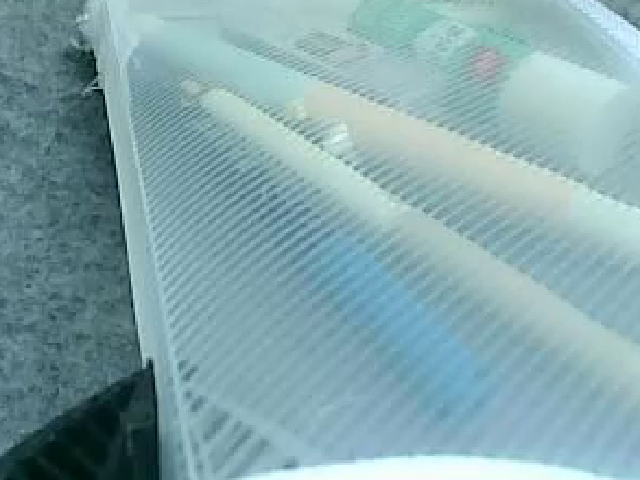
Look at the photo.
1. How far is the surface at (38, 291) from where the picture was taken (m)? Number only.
0.252
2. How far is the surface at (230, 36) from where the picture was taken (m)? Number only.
0.242
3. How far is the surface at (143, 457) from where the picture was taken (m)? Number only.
0.120
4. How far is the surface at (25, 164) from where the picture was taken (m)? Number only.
0.255
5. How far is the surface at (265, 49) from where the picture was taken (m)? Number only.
0.239
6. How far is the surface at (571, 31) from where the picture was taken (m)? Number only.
0.257
